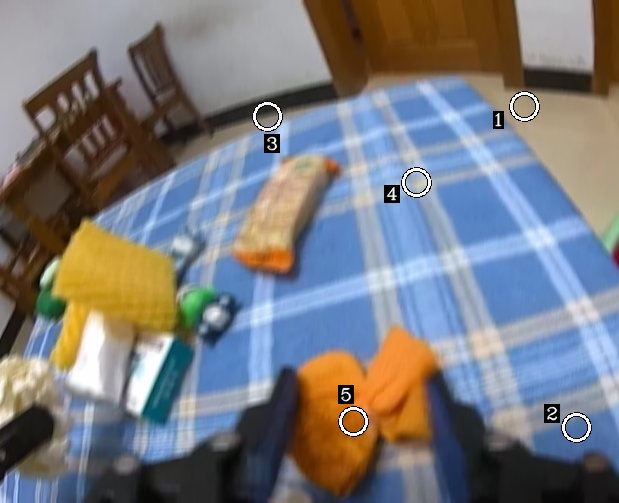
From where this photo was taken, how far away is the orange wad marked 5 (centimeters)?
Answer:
About 10.3 centimeters.
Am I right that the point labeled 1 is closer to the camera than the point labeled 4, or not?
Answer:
No.
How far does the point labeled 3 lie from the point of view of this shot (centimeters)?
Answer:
About 206.9 centimeters.
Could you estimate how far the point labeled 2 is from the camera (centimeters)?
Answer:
About 8.4 centimeters.
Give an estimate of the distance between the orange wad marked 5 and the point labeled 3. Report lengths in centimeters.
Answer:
About 219.0 centimeters.
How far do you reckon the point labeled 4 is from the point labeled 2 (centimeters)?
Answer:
About 16.9 centimeters.
